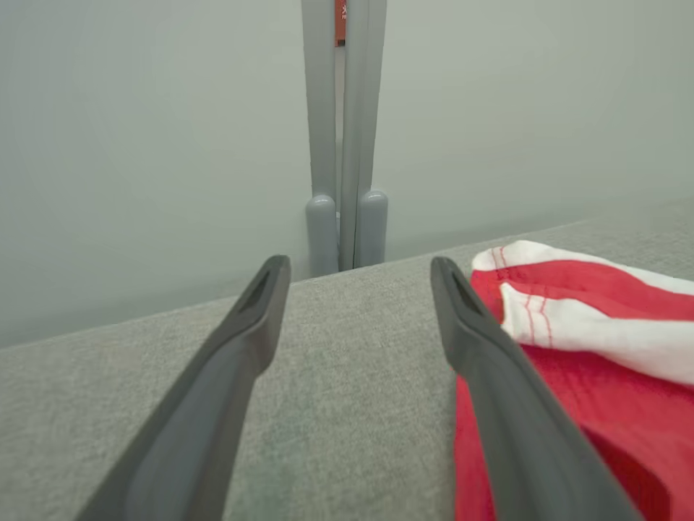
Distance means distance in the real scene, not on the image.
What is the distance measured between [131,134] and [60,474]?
30.6 cm

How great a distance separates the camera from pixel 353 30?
32.5 centimetres

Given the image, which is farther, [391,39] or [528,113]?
[528,113]

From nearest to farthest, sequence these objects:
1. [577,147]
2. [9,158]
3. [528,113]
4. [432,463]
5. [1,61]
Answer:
[432,463] → [1,61] → [9,158] → [528,113] → [577,147]

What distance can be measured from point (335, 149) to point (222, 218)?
6.11 inches

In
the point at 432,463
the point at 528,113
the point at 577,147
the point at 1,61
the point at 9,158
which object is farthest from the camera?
the point at 577,147

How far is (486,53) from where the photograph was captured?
365 mm

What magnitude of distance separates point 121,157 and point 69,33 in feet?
0.353

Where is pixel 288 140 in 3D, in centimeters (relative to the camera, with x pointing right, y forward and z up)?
(-6.3, 37.8, 13.0)

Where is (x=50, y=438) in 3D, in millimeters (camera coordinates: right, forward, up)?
(-109, 127, -65)

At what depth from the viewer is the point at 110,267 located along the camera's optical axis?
0.411 m

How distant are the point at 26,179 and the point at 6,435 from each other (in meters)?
0.301

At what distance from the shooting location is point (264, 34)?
308mm

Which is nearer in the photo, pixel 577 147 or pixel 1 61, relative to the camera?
pixel 1 61

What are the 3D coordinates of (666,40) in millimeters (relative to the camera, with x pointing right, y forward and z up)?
(404, 413, 278)

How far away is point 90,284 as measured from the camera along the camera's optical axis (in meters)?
0.415

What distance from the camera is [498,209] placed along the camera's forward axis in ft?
1.717

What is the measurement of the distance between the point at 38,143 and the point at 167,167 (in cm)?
10.8

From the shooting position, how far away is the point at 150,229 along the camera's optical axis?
395 millimetres

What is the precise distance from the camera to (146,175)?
1.169 feet

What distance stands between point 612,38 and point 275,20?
0.390 metres

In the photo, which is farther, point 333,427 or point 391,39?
point 391,39

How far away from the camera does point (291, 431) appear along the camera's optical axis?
121mm
